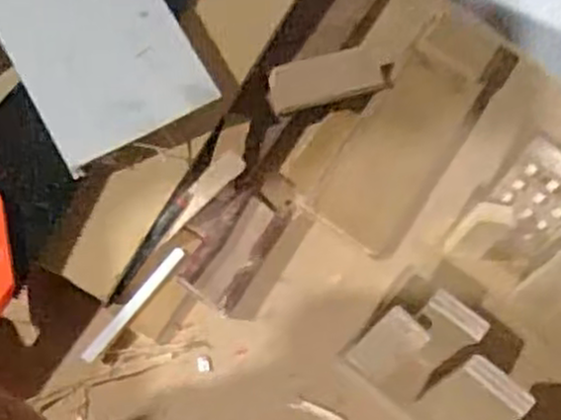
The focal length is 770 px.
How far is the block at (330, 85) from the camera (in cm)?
61.0
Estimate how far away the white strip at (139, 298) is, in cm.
56.7
